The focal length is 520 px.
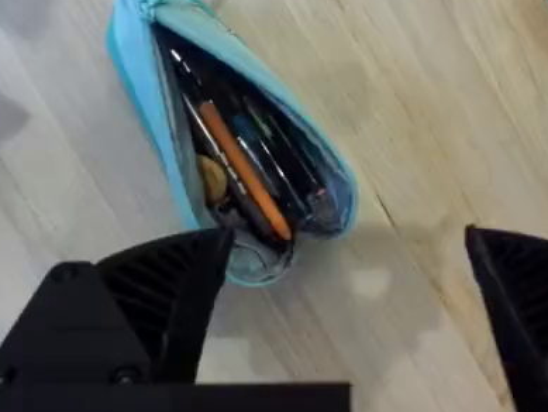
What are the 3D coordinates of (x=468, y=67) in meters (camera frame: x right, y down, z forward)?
(0.166, -0.119, 0.422)

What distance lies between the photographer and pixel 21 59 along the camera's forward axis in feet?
1.337

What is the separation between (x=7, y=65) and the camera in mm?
407

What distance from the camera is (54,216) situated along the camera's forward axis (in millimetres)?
406

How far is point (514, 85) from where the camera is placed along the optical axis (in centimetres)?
42.3

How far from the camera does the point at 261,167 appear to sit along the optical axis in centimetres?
37.7

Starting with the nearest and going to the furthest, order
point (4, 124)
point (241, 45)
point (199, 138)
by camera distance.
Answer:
point (241, 45) < point (199, 138) < point (4, 124)

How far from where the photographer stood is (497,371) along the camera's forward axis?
417mm

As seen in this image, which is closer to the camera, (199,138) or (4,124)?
(199,138)

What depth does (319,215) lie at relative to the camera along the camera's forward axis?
373 millimetres

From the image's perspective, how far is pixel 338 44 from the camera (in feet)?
1.369

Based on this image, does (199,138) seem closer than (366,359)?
Yes

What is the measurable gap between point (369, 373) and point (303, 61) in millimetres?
258

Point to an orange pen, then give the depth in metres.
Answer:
(250, 174), 0.369 metres

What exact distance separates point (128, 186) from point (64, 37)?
0.122 metres

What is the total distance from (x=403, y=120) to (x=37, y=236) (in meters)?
0.294

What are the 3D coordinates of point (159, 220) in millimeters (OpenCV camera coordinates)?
(-85, 11, 409)

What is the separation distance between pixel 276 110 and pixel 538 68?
0.788ft
